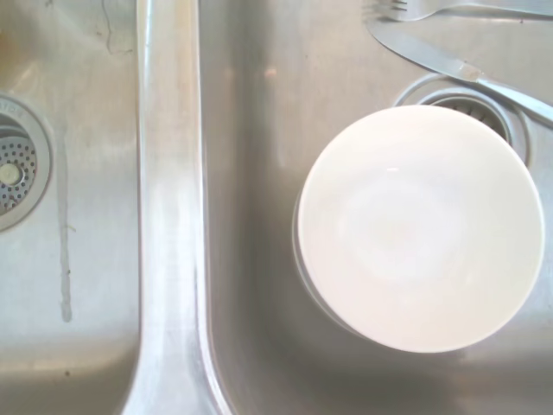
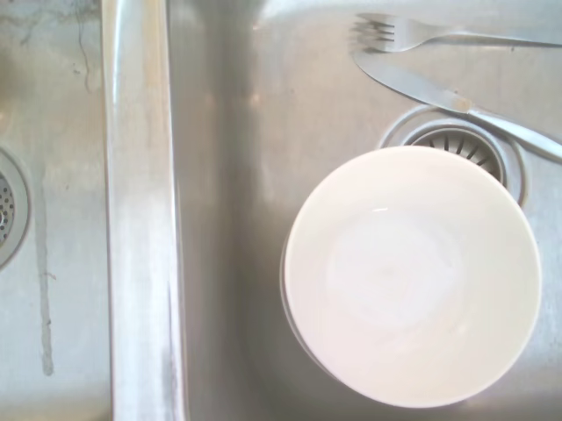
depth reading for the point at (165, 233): 222 millimetres
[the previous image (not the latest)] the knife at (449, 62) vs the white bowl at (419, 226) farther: the knife
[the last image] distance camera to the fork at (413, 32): 419 millimetres
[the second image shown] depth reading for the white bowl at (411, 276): 335 millimetres
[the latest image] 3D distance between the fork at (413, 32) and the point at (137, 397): 339 millimetres
